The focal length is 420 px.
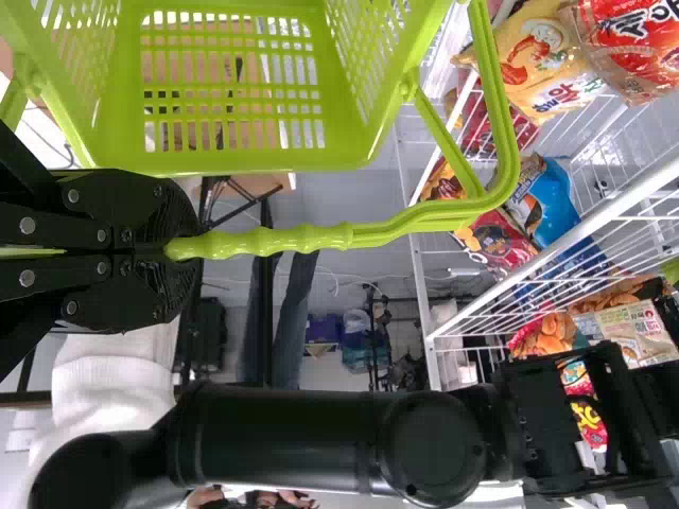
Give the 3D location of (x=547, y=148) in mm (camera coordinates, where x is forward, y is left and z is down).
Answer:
(697, -352, -171)

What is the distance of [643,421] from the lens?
0.294 meters

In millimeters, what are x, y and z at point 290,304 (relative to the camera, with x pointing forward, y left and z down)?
(2173, 253, 284)

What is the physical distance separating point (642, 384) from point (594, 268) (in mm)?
290

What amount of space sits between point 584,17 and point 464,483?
0.409 meters

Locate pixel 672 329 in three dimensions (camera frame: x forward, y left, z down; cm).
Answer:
(44.4, -35.9, 8.5)

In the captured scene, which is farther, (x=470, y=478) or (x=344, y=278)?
(x=344, y=278)

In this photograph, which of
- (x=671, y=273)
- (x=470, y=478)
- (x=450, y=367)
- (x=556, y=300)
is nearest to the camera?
(x=470, y=478)

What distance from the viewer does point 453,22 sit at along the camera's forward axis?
746 millimetres

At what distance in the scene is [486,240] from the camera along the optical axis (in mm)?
710

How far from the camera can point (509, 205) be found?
2.267ft

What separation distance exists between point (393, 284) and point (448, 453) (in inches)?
118.83

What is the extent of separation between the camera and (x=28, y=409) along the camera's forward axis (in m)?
1.640

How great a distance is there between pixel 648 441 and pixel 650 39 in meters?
0.341

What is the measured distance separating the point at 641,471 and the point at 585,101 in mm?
401

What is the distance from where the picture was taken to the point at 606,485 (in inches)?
11.56

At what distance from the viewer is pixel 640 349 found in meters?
0.471

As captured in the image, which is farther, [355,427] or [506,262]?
[506,262]

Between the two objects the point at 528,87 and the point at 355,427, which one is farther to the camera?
the point at 528,87

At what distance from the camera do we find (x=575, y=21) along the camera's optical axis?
0.387 meters

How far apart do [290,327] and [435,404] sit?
1.906m

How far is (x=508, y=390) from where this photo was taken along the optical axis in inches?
12.30

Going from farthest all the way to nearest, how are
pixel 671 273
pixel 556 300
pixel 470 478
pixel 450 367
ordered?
pixel 450 367 → pixel 556 300 → pixel 671 273 → pixel 470 478
